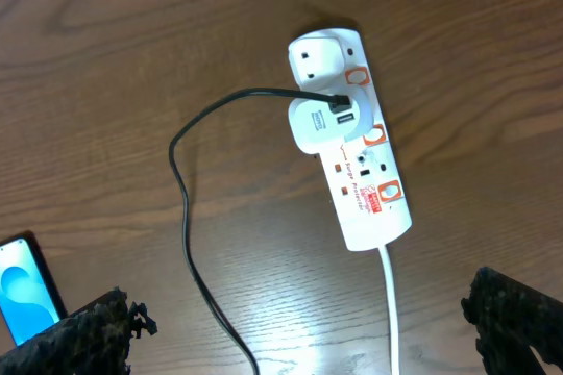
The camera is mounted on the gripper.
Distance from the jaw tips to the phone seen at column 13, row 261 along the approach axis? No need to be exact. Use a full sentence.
The approach-axis offset between the TCP and the phone seen at column 13, row 261 is 0.24 metres.
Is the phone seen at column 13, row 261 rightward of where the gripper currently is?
No
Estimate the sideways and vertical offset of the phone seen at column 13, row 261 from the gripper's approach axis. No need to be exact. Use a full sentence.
The sideways and vertical offset from the gripper's axis to the phone seen at column 13, row 261 is 0.32 metres left and 0.17 metres down.
